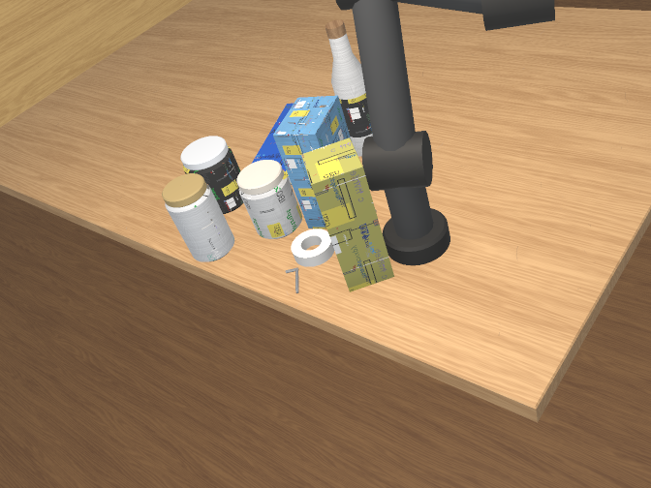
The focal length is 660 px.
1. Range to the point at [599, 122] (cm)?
104.8
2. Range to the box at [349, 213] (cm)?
83.5
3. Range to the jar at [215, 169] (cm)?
107.9
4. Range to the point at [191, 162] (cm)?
107.6
